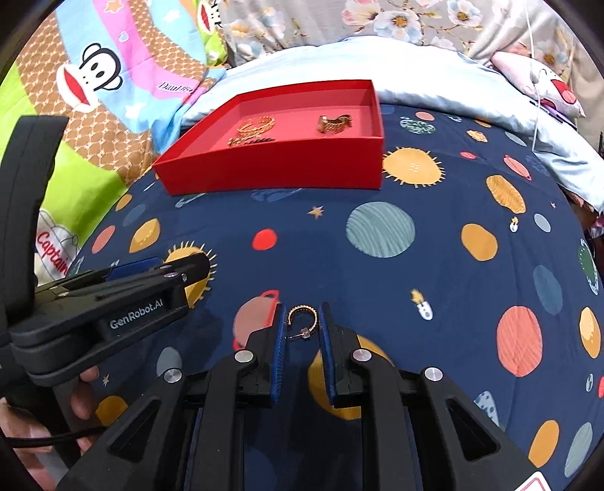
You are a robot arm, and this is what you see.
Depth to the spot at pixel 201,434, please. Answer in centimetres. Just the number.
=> 4.2
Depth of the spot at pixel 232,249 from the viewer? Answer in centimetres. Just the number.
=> 17.8
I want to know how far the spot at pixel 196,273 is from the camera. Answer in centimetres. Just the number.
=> 14.4
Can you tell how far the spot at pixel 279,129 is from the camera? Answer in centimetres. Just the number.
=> 30.1
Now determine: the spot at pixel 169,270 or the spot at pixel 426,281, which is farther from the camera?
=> spot at pixel 426,281
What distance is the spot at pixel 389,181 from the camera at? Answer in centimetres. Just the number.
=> 19.3
